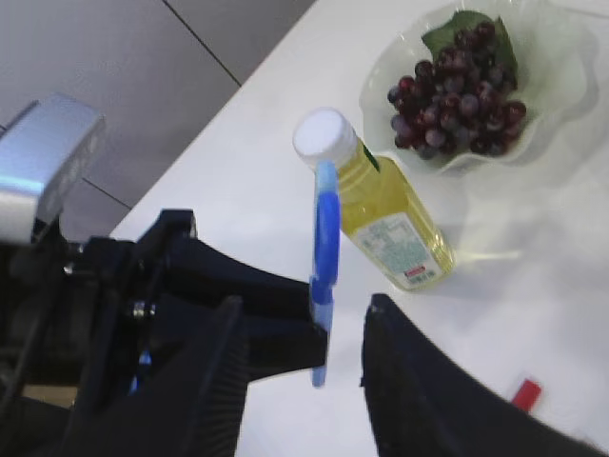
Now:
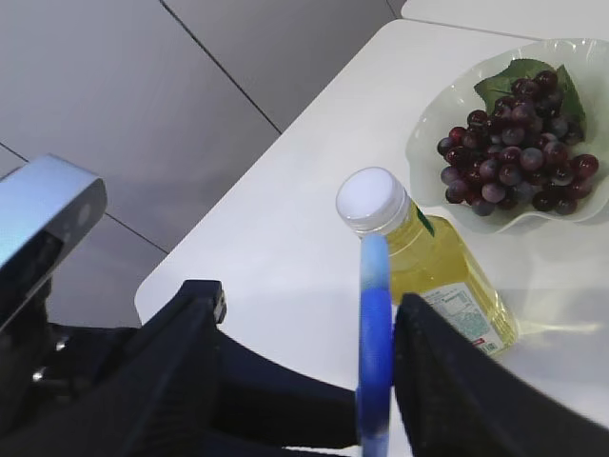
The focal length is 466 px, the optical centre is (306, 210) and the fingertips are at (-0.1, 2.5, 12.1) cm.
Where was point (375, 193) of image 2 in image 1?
[326, 131]
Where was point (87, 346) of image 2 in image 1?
[105, 247]
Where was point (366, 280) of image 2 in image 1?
[320, 189]
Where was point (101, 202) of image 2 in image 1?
[103, 136]
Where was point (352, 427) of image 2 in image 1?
[307, 308]
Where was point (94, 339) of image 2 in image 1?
[108, 244]
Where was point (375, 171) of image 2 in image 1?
[327, 112]
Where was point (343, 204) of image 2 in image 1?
[299, 141]
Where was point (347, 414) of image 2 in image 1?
[304, 299]
